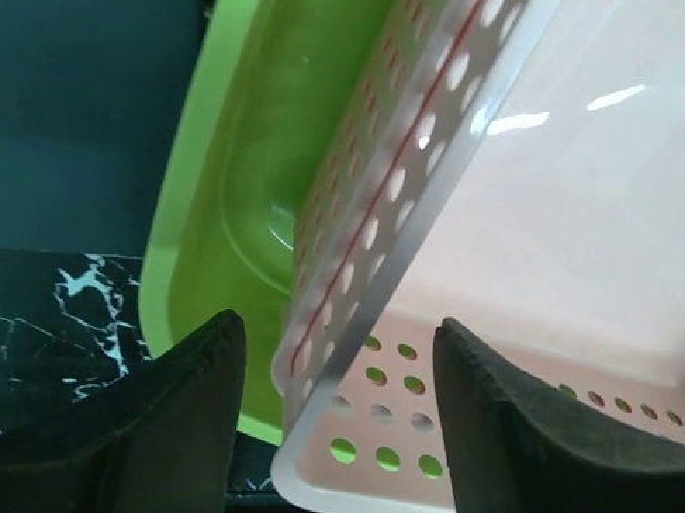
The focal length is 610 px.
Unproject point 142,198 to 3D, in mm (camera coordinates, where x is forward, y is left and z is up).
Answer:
(197, 65, 19)

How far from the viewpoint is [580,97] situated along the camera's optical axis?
7.29 inches

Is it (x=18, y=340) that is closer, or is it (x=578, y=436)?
(x=578, y=436)

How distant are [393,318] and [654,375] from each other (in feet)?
0.408

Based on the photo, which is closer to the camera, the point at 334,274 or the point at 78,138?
the point at 334,274

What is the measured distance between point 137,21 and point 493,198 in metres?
0.123

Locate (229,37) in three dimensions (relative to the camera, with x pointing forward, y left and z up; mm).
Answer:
(134, 25, 49)

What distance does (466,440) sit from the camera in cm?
10.5

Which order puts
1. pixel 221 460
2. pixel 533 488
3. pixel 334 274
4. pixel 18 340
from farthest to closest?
pixel 18 340 > pixel 334 274 > pixel 221 460 > pixel 533 488

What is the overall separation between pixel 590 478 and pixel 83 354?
0.282m

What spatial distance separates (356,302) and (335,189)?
0.185 feet

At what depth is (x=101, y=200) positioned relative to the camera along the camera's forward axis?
0.642ft

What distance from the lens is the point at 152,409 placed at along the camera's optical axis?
0.085m

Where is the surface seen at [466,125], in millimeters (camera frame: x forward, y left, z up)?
(102, -21, 22)

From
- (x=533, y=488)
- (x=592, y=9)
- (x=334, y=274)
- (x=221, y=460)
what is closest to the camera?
(x=533, y=488)

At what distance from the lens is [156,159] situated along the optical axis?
0.621 ft

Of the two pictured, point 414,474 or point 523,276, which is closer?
point 414,474

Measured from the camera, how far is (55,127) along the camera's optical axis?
181 millimetres

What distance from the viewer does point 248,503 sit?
14.90 inches

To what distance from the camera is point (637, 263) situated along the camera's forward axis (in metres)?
0.224

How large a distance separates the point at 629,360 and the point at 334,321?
171mm

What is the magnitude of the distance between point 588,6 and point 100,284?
21.9cm

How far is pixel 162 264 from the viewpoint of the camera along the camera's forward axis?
6.65 inches
